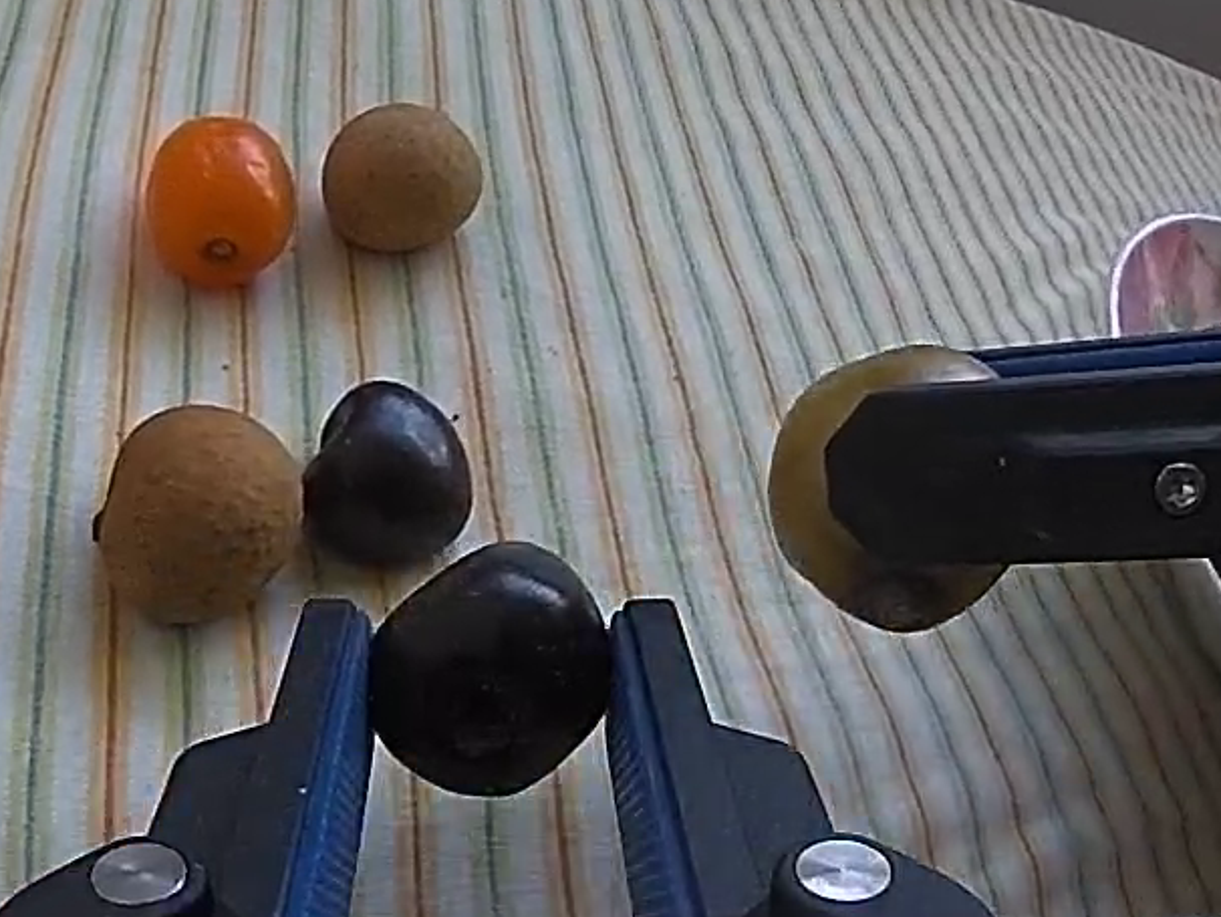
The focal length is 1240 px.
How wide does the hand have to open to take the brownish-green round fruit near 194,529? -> Maybe 0.023 metres.
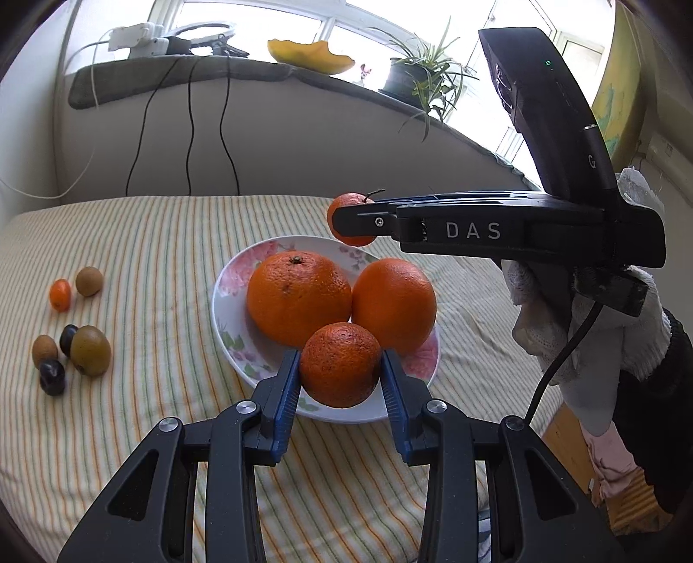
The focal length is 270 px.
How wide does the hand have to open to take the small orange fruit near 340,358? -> Maybe 0.033 metres.
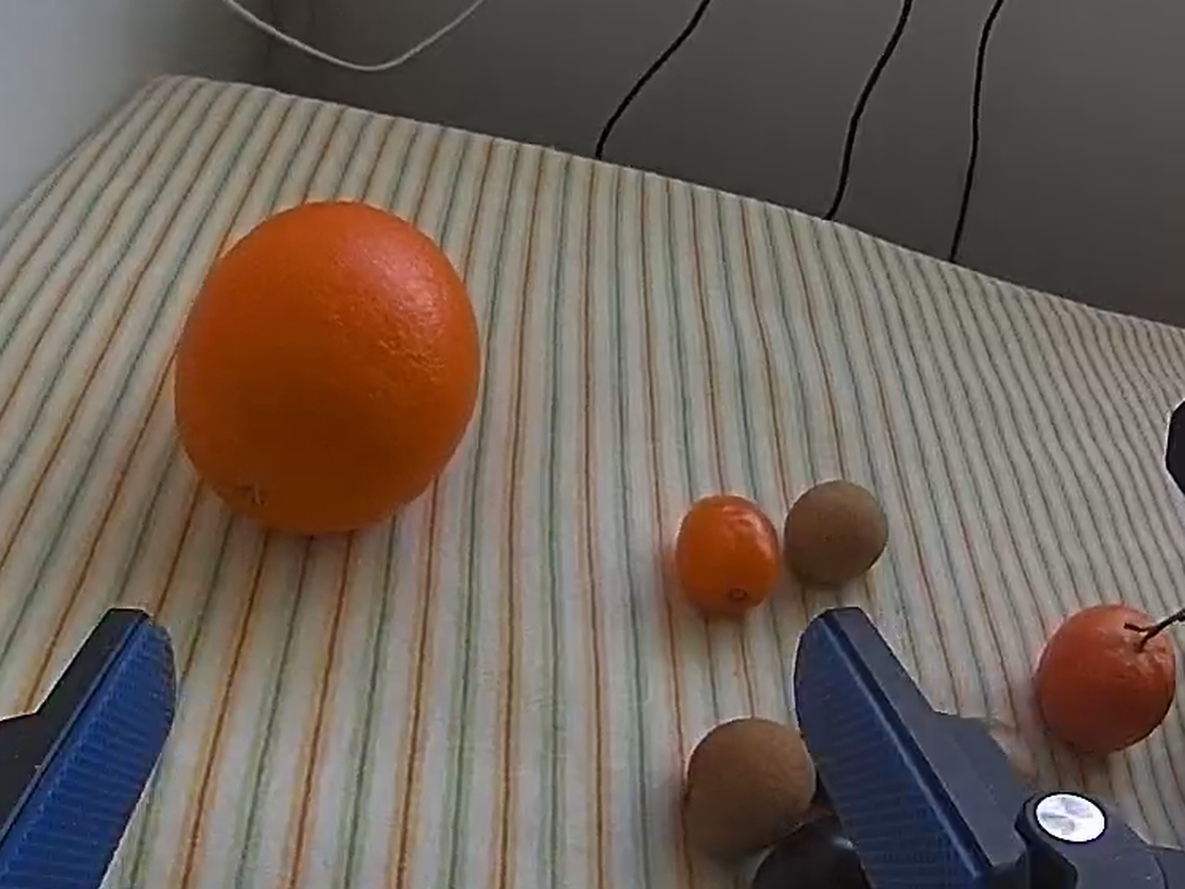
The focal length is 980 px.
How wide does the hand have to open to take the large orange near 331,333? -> Maybe 0.060 metres.
